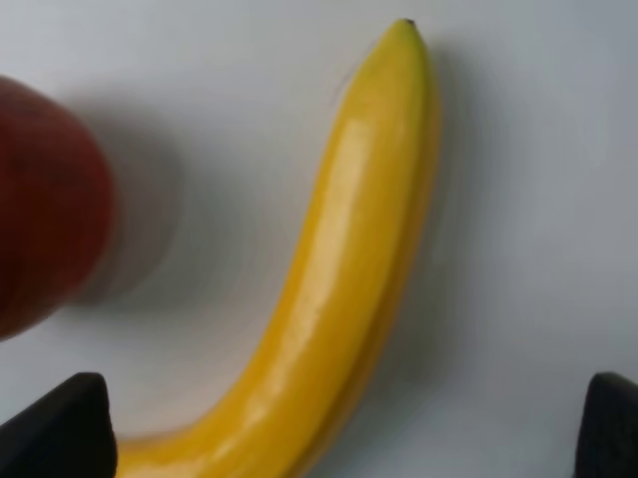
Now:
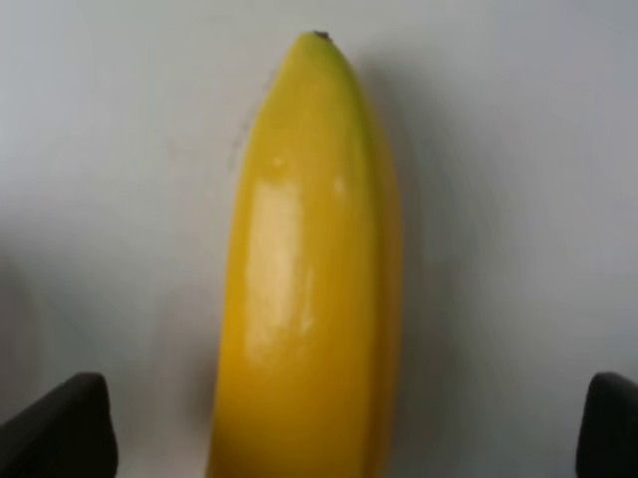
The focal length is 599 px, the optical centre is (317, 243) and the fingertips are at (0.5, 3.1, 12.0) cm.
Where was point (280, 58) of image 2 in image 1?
[378, 33]
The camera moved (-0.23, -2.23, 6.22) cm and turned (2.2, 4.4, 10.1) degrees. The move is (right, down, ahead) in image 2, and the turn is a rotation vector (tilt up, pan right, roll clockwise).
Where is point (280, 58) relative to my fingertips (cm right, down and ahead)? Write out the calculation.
Same point in image 1: (378, 33)
Lens distortion: small, but there's too little parallax to triangulate reliably
Depth ~ 13.6 cm
Right of the camera = (x - centre x) * depth / focal length = (280 - 317) * 13.6 / 599 = -0.8 cm
Down from the camera = (y - centre y) * depth / focal length = (58 - 243) * 13.6 / 599 = -4.2 cm
From the fingertips = (right, down, depth) - fingertips = (-0.8, -4.2, 13.6) - (0.5, 3.1, 12.0) = (-1.3, -7.3, 1.6) cm
Between the fingers? no
